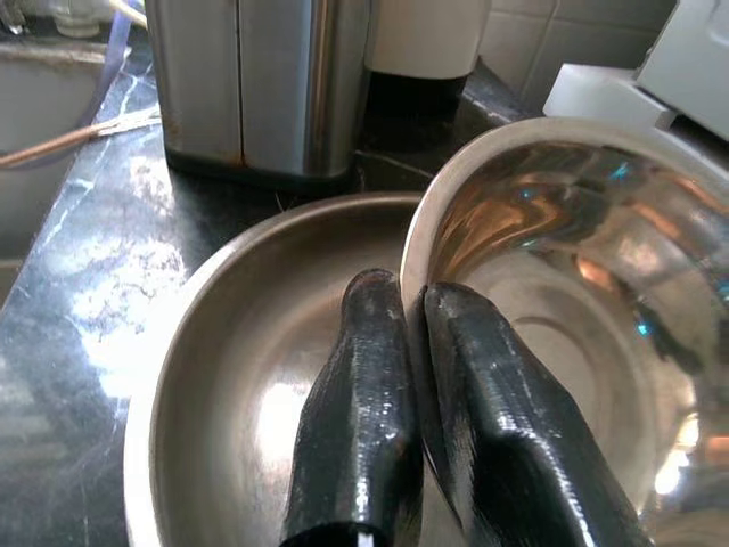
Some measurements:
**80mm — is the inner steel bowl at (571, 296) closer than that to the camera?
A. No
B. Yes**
A.

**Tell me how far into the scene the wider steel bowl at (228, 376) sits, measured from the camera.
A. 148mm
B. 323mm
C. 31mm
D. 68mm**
A.

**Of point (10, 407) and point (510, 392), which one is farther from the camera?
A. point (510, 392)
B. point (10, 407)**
B.

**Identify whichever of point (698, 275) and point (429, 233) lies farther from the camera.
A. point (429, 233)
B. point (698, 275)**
B.

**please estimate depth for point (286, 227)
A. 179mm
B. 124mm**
A.

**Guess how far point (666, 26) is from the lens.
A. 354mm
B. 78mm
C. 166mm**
A.

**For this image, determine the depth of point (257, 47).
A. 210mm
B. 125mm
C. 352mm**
A.

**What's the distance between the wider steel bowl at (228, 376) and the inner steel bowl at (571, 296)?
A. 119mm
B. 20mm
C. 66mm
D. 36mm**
A.

